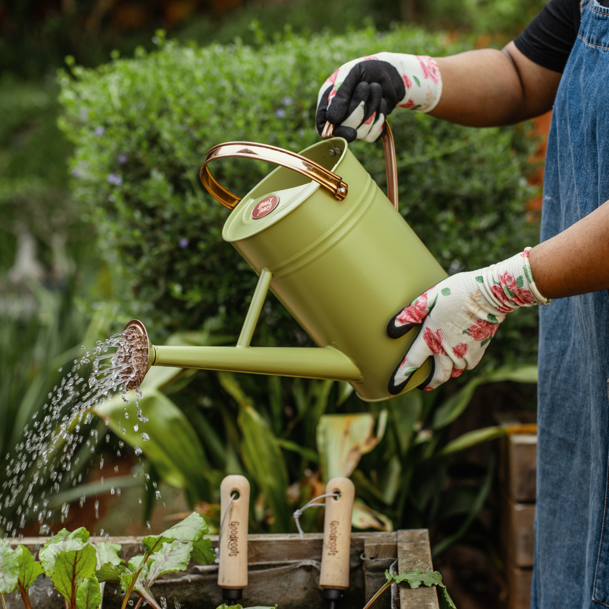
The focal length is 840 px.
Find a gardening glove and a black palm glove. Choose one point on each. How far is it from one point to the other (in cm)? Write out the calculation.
Gardening glove: at (461, 319), depth ≈ 90.9 cm
Black palm glove: at (376, 92), depth ≈ 99.5 cm
Gap in the image plane ≈ 27.9 cm
Depth gap = 99.5 - 90.9 = 8.6 cm
Total distance = sqrt(gap in the image plane^2 + depth gap^2) = sqrt(27.9^2 + 8.6^2) = 29.2 cm
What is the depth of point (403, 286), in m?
0.94
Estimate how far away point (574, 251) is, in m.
0.84
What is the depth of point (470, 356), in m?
0.94
